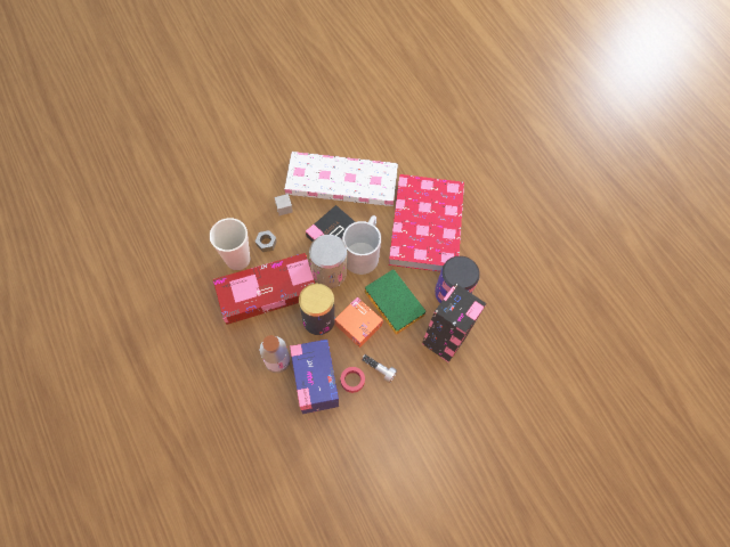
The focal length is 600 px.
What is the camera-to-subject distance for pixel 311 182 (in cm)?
134.3

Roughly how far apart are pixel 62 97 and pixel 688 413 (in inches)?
60.95

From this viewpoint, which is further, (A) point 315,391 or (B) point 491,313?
(B) point 491,313

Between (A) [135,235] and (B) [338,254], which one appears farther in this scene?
(A) [135,235]

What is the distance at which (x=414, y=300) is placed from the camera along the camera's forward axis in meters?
1.23

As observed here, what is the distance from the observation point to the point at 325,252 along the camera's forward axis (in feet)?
3.87

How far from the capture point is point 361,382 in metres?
1.17

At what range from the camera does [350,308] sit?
1.21 m

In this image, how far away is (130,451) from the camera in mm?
1123

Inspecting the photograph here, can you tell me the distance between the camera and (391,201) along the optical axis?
1331mm

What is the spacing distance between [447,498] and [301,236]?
60.8 cm

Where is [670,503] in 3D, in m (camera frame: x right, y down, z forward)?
(0.563, 0.424, 1.114)

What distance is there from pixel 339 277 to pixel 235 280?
0.21 m

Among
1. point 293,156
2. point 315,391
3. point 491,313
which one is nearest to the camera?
point 315,391

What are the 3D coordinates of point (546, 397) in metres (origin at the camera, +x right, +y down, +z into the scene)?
(0.358, 0.243, 1.187)

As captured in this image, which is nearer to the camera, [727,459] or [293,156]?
[727,459]

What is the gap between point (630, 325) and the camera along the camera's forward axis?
4.112 feet

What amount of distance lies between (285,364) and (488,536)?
485 millimetres

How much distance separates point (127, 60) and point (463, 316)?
1.07m

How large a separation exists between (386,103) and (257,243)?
1.592 ft

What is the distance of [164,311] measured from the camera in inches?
48.64

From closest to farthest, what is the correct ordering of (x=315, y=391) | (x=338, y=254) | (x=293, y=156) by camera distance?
1. (x=315, y=391)
2. (x=338, y=254)
3. (x=293, y=156)

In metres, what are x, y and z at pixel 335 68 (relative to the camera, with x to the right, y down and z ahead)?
(-0.072, -0.510, 1.506)
